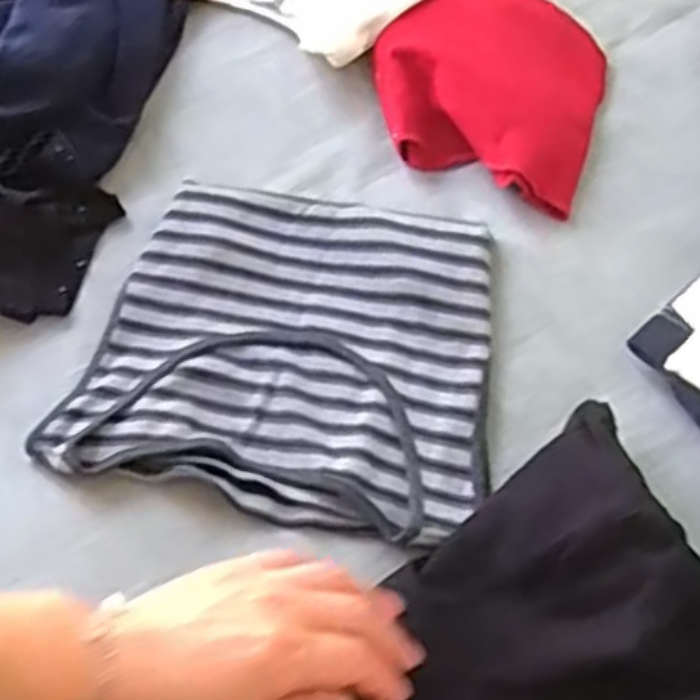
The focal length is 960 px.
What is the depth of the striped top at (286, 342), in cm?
59.7
